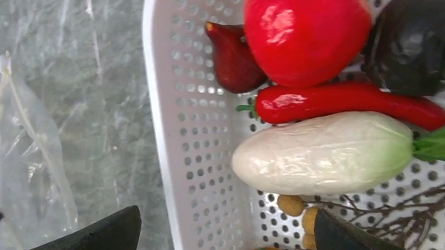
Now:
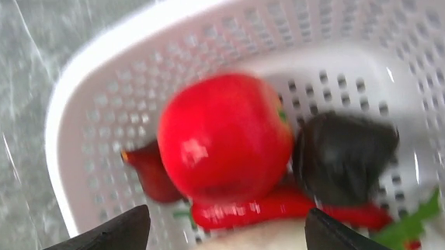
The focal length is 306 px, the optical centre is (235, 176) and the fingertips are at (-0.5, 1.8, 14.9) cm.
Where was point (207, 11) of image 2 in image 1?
out of view
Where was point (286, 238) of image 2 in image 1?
[346, 124]
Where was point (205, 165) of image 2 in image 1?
[289, 38]
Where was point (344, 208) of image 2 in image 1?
[409, 101]
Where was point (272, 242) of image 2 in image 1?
[331, 128]
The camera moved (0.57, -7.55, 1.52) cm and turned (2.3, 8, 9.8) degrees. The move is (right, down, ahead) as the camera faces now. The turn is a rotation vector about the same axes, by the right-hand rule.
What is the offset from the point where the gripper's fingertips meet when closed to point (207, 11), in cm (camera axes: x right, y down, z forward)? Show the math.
Same point in image 1: out of view, so can't triangulate
Depth by eye ≈ 13.4 cm
Right of the camera = (x - centre x) × depth / focal length = (207 - 235) × 13.4 / 306 = -1.2 cm
Down from the camera = (y - centre y) × depth / focal length = (11 - 176) × 13.4 / 306 = -7.2 cm
From the fingertips = (right, down, depth) - fingertips = (-1.2, -7.2, 13.4) - (-0.5, 1.8, 14.9) = (-0.7, -9.0, -1.5) cm
If I closed now, would that point be between the fingertips? no
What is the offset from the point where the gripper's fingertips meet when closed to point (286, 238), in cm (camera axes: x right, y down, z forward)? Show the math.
Same point in image 1: (346, 124)
Lens distortion: small
With the camera's turn undone = (346, 124) rotated by (-2.3, -8, -9.8) degrees = (290, 124)
Disparity in y = 124 - 238 = -114 px
Pixels from centre = 124 - 176 = -52 px
Depth = (focal length × move down - pixels from centre × move ahead) / disparity = (306 × (-7.55) - (-52) × 1.52) / (-114) = (-2310.3 - (-79.04)) / (-114) = -2231.26 / (-114) = 19.6 cm
Right of the camera = (x - centre x) × depth / focal length = (286 - 235) × 19.6 / 306 = 3.3 cm
Down from the camera = (y - centre y) × depth / focal length = (238 - 176) × 19.6 / 306 = 4.0 cm
From the fingertips = (right, down, depth) - fingertips = (3.3, 4.0, 19.6) - (-0.5, 1.8, 14.9) = (3.8, 2.2, 4.7) cm
If I closed now, would that point be between the fingertips? no
